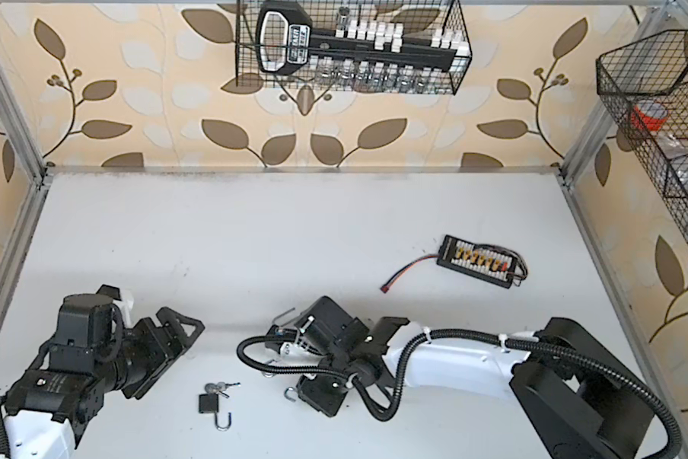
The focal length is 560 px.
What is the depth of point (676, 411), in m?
0.935
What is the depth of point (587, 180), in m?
1.230
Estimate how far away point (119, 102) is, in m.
1.130
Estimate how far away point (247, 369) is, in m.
0.713
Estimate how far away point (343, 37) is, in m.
0.847
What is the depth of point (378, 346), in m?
0.667
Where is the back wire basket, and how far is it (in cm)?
(364, 27), 83.2 cm
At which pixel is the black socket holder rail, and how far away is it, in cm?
(288, 34), 85.1 cm
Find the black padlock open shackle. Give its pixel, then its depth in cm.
(208, 403), 89.9 cm
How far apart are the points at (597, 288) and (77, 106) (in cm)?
107.2
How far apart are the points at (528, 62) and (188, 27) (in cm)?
63.9
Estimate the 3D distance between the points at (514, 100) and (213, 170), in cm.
64.1
